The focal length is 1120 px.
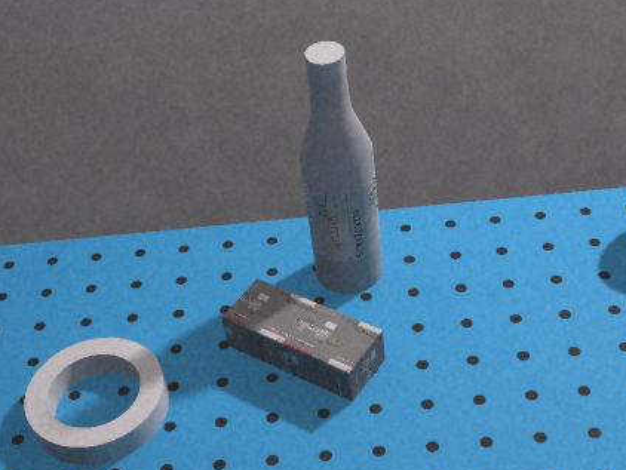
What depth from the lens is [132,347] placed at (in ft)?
3.048

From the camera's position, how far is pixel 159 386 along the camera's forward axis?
89.5cm

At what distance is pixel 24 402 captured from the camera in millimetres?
897

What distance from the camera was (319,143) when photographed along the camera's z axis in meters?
0.881

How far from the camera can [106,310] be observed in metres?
0.998

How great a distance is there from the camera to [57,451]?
872 mm

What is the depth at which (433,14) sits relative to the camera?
50.48 inches

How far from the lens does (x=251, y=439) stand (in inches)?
34.51
